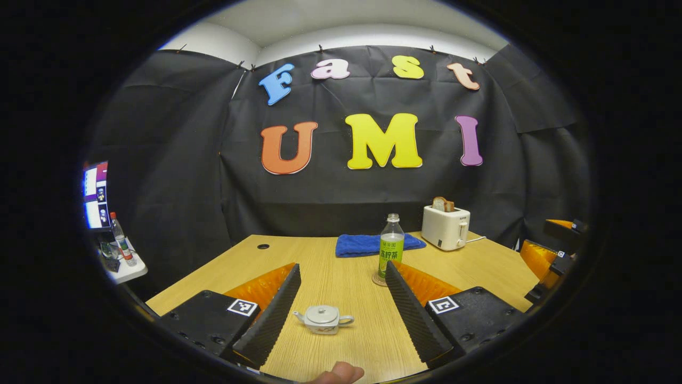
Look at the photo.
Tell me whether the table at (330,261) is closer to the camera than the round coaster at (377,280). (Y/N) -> N
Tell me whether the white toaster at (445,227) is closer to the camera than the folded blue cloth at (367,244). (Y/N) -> Y
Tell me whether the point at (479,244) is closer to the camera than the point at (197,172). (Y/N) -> Y
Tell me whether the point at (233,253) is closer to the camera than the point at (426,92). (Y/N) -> Y
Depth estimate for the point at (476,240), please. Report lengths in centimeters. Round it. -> about 51 cm
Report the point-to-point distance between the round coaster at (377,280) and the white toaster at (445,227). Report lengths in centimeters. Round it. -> about 30 cm
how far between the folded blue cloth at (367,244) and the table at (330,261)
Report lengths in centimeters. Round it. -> about 15 cm
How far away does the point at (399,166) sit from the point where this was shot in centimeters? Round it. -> about 69 cm
